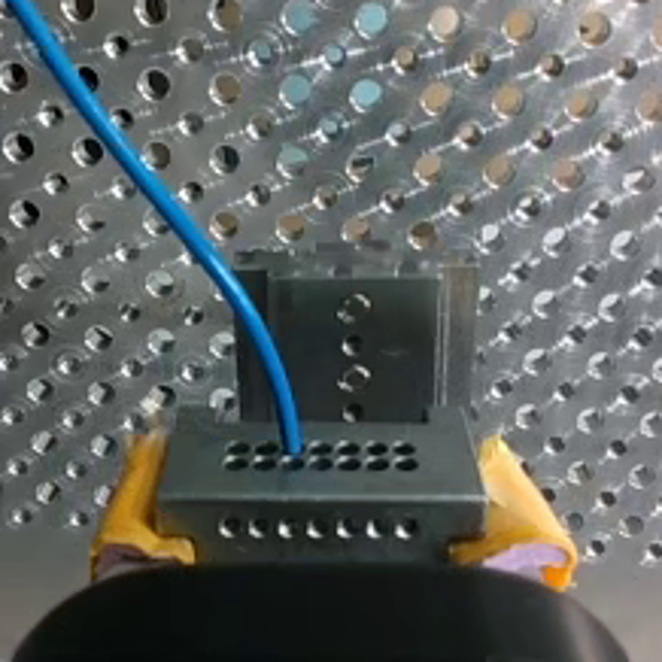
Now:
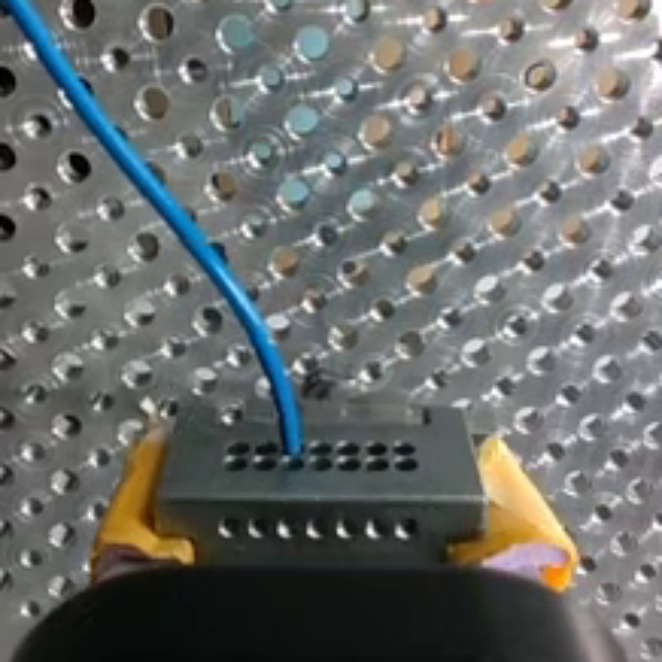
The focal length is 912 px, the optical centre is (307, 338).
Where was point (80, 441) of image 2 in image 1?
[109, 353]
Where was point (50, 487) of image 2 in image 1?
[87, 398]
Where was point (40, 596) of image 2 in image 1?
[89, 507]
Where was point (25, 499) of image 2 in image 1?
[66, 413]
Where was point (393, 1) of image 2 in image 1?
out of view
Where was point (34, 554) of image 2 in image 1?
[80, 467]
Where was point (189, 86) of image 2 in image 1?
out of view
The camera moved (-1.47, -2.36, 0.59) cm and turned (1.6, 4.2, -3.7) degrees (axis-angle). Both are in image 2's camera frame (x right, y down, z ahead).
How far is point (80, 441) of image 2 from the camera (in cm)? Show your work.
In image 1: (109, 353)
Lens distortion: small
Without the rotation = (109, 353) rotated by (-1.6, -4.2, 3.7) degrees = (36, 364)
Parallax in y = 364 - 441 = -77 px
Pixels from centre = 364 - 338 = 26 px
Depth = (focal length * move down - pixels from centre * move ahead) / parallax = (912 * (-2.36) - 26 * 0.59) / (-77) = (-2152.32 - 15.34) / (-77) = -2167.66 / (-77) = 28.2 cm
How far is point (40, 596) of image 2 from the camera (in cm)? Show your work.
In image 1: (89, 507)
Lens distortion: small
Without the rotation = (89, 507) rotated by (-1.6, -4.2, 3.7) degrees = (4, 520)
Parallax in y = 520 - 596 = -76 px
Pixels from centre = 520 - 338 = 182 px
Depth = (focal length * move down - pixels from centre * move ahead) / parallax = (912 * (-2.36) - 182 * 0.59) / (-76) = (-2152.32 - 107.38) / (-76) = -2259.7 / (-76) = 29.7 cm
